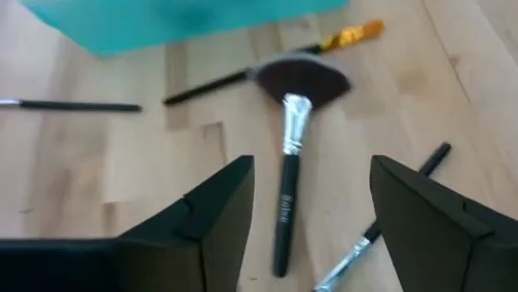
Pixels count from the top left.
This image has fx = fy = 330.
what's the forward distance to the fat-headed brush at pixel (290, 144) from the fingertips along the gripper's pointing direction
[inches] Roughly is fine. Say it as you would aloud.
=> four inches
